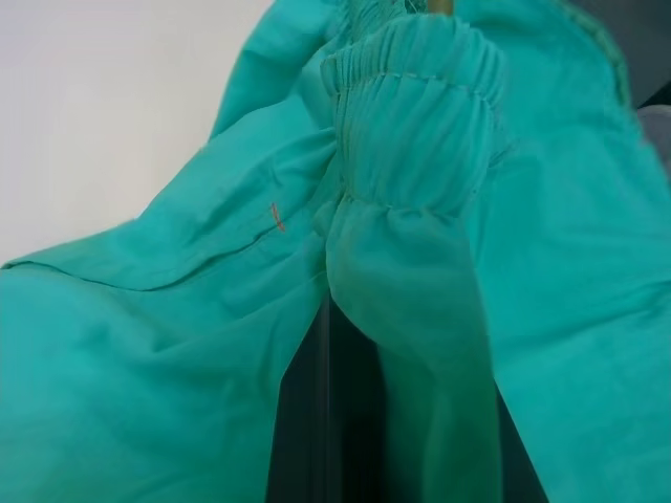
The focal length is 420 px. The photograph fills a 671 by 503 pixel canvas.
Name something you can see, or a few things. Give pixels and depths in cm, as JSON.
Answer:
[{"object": "bunched elastic", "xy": [415, 116], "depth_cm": 6.8}]

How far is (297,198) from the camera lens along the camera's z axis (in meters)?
0.135

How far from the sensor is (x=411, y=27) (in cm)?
6.6

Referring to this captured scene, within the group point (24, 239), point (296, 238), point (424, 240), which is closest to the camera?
point (424, 240)

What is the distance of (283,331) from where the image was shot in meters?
0.101

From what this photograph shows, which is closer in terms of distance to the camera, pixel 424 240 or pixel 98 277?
pixel 424 240

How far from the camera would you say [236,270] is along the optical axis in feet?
0.420

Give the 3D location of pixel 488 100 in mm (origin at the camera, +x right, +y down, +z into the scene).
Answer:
(26, -26, 69)

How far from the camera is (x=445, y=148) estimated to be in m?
0.066

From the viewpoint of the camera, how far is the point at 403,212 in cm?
6.7

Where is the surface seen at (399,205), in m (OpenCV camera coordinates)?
(0.011, -0.008, 0.068)

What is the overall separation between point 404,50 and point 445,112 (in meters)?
0.012

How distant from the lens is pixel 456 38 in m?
0.065

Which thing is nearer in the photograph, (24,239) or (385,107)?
(385,107)

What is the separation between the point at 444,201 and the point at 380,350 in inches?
1.03

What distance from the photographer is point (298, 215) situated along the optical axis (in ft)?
0.432

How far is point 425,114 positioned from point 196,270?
0.093m
